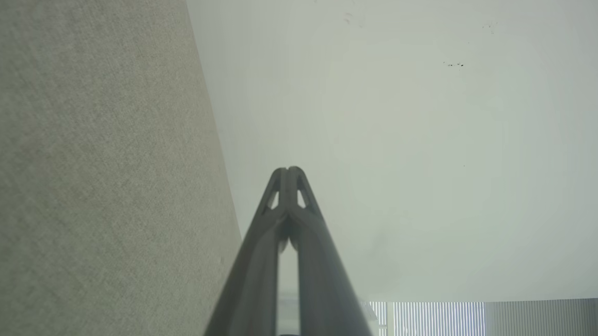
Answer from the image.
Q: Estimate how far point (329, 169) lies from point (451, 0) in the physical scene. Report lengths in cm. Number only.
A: 47.6
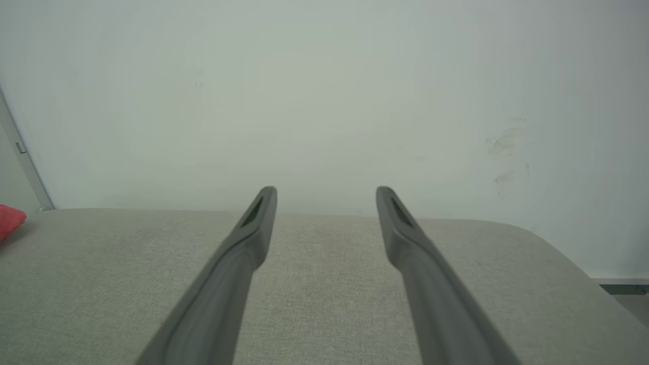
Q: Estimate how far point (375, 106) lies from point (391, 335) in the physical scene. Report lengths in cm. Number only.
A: 47.1
